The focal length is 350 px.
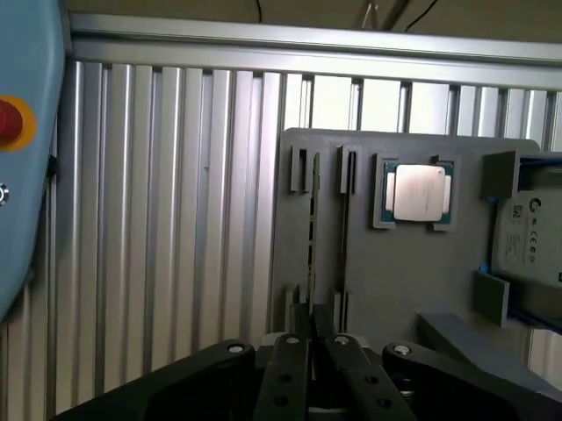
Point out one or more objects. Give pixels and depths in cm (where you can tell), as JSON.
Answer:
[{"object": "ram", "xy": [311, 231]}, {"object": "hard drive", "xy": [526, 231], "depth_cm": 23.7}]

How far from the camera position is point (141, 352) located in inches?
11.15

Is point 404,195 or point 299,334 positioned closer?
point 299,334

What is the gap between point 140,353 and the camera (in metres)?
0.283

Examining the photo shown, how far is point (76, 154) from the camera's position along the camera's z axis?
0.276 meters

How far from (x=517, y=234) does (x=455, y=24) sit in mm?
1148

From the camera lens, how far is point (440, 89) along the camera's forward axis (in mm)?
277

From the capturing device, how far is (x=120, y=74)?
0.272 metres

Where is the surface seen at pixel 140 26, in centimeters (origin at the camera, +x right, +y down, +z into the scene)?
(-11.0, -14.7, 26.8)

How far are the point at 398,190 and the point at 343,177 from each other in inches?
1.76

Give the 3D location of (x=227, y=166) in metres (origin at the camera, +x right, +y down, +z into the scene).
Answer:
(-0.042, -0.039, 0.280)

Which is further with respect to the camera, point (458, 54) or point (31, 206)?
point (458, 54)

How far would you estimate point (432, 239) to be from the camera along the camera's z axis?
277mm

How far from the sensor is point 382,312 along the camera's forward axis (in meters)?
0.279

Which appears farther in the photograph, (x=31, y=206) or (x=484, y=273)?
(x=484, y=273)

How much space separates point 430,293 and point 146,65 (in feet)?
0.962

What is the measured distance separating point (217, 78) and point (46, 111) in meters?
0.123

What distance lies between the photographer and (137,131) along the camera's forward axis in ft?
0.904
